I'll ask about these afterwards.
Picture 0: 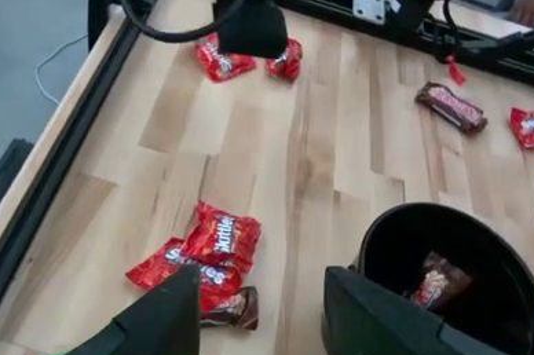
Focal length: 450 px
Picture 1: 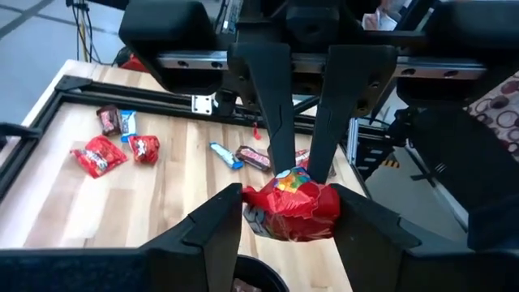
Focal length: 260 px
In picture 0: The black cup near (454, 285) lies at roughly 14.9 inches from the camera.
